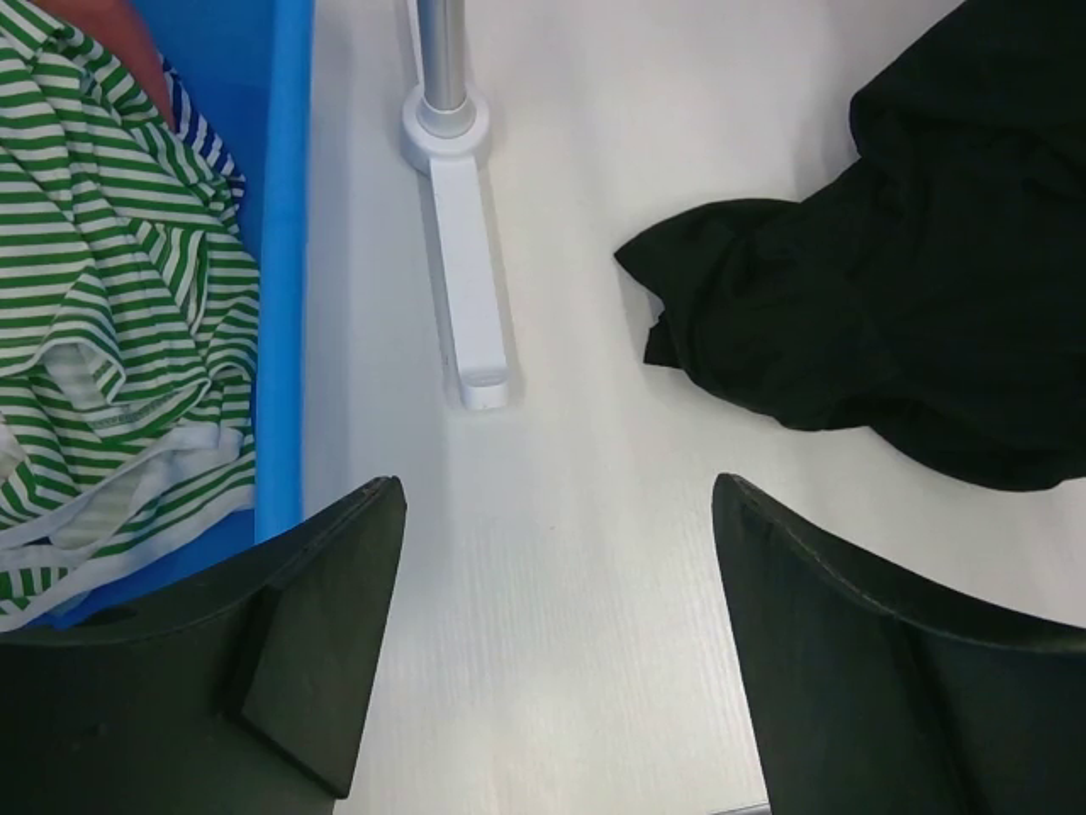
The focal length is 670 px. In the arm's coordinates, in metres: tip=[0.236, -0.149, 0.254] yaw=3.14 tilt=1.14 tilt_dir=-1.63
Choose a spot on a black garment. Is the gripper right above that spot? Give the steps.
Black garment: pixel (906, 304)
Going straight down, the gripper lands at: (510, 551)
Gap right in the image ≈ 0.237 m
Gap up in the image ≈ 0.145 m
Image right, in the arm's axes = (cos(yaw), sin(yaw)) = (cos(3.14), sin(3.14)) = (-1.000, 0.002)
Image up, in the arm's axes = (-sin(yaw), cos(yaw)) = (-0.002, -1.000)
Move = gap right × image right + gap up × image up = 0.237 × (-1.000, 0.002) + 0.145 × (-0.002, -1.000) = (-0.237, -0.145) m
Goal = tip + move = (0.236, -0.149) + (-0.237, -0.145) = (-0.001, -0.294) m
Distance to move = √((-0.237)² + (-0.145)²) = 0.278 m
Lined up (within 0.02 m)? 0.278 ≥ 0.02, so no
